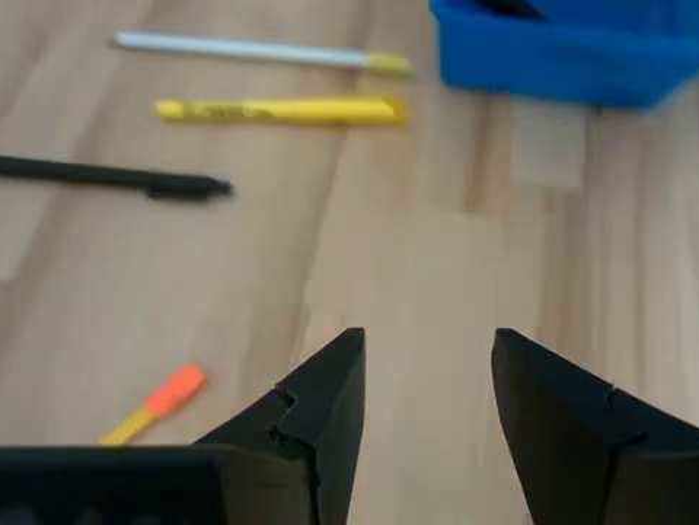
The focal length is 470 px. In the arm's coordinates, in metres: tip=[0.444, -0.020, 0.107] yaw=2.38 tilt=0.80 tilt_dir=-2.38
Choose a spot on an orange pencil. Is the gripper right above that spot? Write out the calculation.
Orange pencil: at (187, 379)
Where the gripper would land: (400, 413)
Error right in the picture ≈ -0.094 m
Error up in the picture ≈ 0.013 m
Picture right, in the arm's axes = (cos(yaw), sin(yaw)) = (cos(2.38), sin(2.38)) = (-0.724, 0.690)
Picture up, in the arm's axes = (-sin(yaw), cos(yaw)) = (-0.690, -0.724)
Move = error right × picture right + error up × picture up = -0.094 × (-0.724, 0.690) + 0.013 × (-0.690, -0.724) = (0.059, -0.074) m
Goal = tip + move = (0.444, -0.020) + (0.059, -0.074) = (0.503, -0.094) m
Length of the move = √(0.059² + (-0.074)²) = 0.095 m
Lined up (within 0.02 m)? 0.095 ≥ 0.02, so no
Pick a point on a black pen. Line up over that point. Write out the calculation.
Black pen: at (165, 184)
Where the gripper would land: (400, 413)
Error right in the picture ≈ -0.120 m
Error up in the picture ≈ 0.109 m
Picture right, in the arm's axes = (cos(yaw), sin(yaw)) = (cos(2.38), sin(2.38)) = (-0.724, 0.690)
Picture up, in the arm's axes = (-sin(yaw), cos(yaw)) = (-0.690, -0.724)
Move = error right × picture right + error up × picture up = -0.120 × (-0.724, 0.690) + 0.109 × (-0.690, -0.724) = (0.012, -0.162) m
Goal = tip + move = (0.444, -0.020) + (0.012, -0.162) = (0.456, -0.182) m
Length of the move = √(0.012² + (-0.162)²) = 0.162 m
Lined up before moving (within 0.02 m)? 0.162 ≥ 0.02, so no
